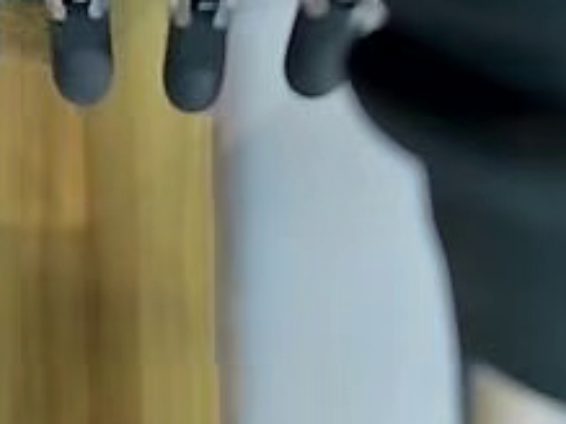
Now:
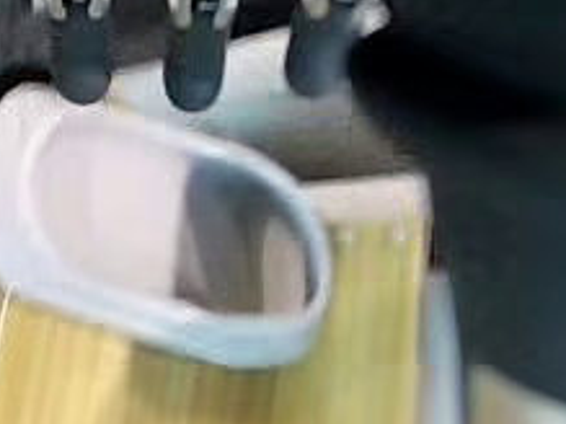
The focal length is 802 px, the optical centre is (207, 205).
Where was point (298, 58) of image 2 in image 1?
on the gripper
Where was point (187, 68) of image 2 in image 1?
on the gripper
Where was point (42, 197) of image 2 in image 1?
out of view
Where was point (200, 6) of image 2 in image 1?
on the gripper
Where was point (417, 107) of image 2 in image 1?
on the gripper
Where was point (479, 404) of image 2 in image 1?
on the gripper
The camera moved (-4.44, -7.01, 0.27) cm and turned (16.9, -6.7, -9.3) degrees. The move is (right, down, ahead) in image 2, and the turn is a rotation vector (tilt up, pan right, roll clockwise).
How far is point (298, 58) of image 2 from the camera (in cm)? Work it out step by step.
In image 1: it moves with the camera, so can't triangulate
Depth by eye ≈ 14.3 cm
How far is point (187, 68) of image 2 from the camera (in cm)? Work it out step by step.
In image 1: it moves with the camera, so can't triangulate
Depth by eye ≈ 16.5 cm
